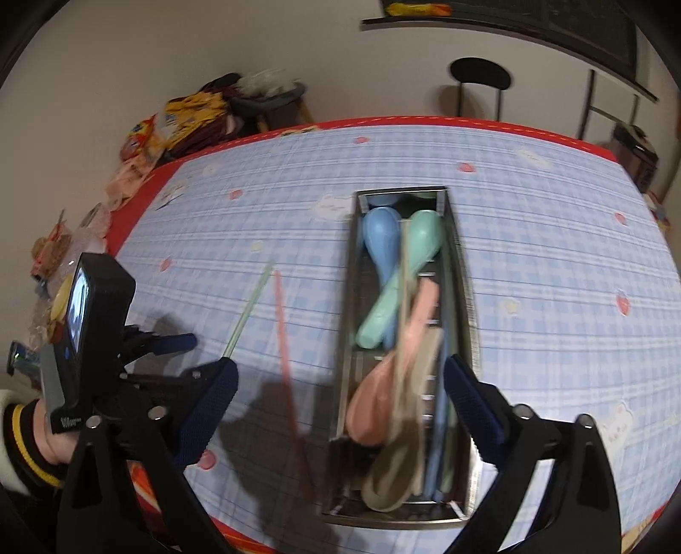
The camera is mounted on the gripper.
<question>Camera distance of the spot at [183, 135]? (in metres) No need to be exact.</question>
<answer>Close to 0.67 m.</answer>
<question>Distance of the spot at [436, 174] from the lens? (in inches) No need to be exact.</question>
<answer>Looks like 12 in.</answer>
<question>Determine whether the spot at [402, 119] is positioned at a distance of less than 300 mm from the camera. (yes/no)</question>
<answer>No</answer>
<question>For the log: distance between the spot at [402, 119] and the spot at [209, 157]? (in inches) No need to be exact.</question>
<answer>My estimate is 18 in.</answer>
